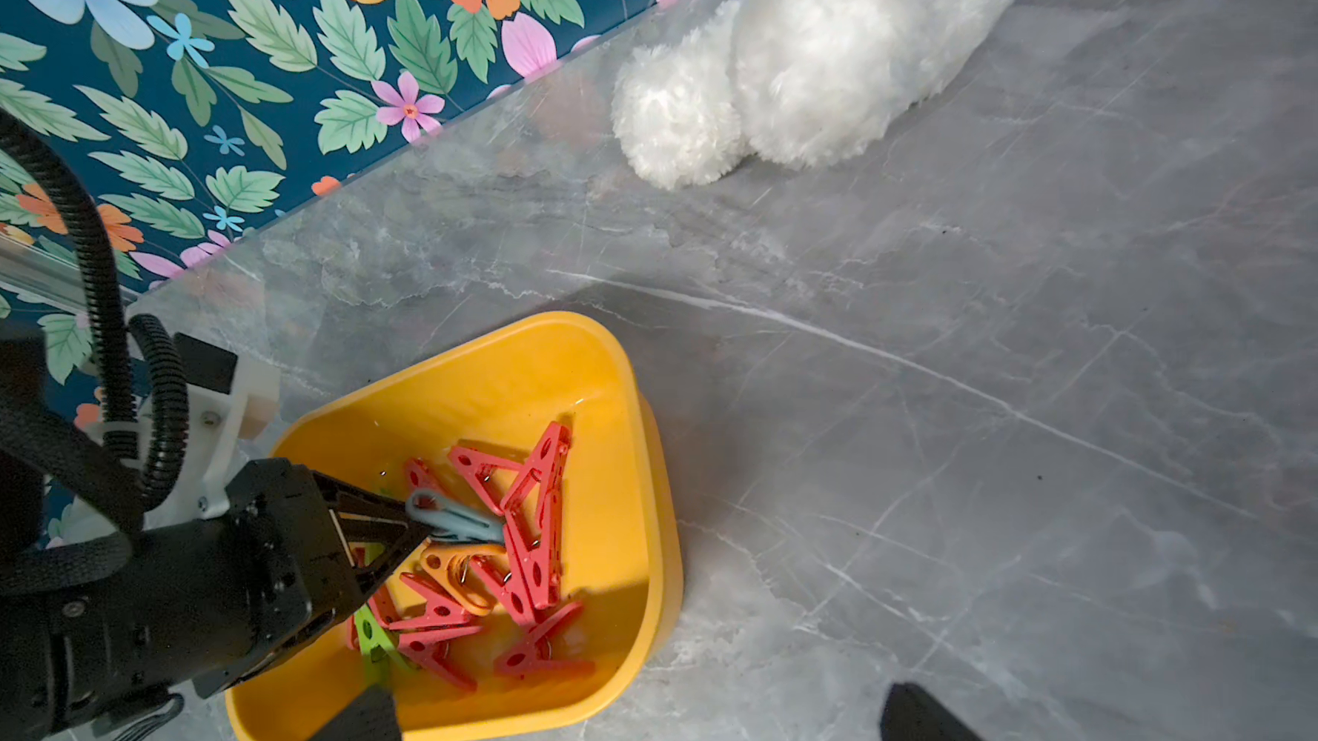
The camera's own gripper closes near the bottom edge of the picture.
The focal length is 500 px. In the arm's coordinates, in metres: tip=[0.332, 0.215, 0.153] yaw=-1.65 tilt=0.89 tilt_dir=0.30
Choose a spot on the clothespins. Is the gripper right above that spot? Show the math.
Clothespins: at (517, 545)
Where the gripper would land: (764, 660)
Gap right in the image ≈ -0.122 m
Gap up in the image ≈ 0.049 m
Image right, in the arm's axes = (cos(yaw), sin(yaw)) = (cos(-1.65), sin(-1.65)) = (-0.079, -0.997)
Image up, in the arm's axes = (-sin(yaw), cos(yaw)) = (0.997, -0.079)
Move = gap right × image right + gap up × image up = -0.122 × (-0.079, -0.997) + 0.049 × (0.997, -0.079) = (0.058, 0.118) m
Target = tip + move = (0.332, 0.215) + (0.058, 0.118) = (0.390, 0.333) m
Length of the move = √(0.058² + 0.118²) = 0.131 m
Lined up (within 0.02 m)? 0.131 ≥ 0.02, so no
